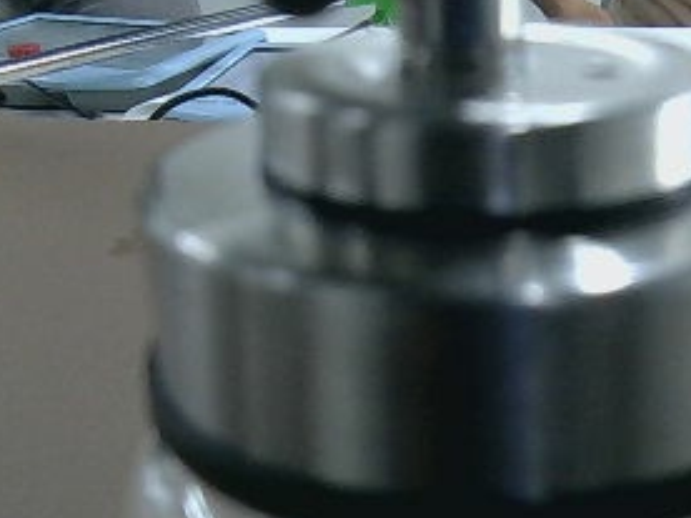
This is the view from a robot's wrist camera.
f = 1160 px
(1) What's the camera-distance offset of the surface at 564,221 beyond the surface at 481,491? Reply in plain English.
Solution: 4.0 cm more distance.
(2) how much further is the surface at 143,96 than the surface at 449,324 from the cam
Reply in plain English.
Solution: 81.9 cm, approximately.
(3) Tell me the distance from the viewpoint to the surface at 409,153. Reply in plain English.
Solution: The camera is 24.9 cm from the surface at 409,153.
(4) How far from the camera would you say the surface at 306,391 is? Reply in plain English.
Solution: It's 24.1 cm away.
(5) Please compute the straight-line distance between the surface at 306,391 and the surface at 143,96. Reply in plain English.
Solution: The distance is about 83.1 cm.
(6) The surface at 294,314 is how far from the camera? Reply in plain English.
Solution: I'd say 24.0 cm.
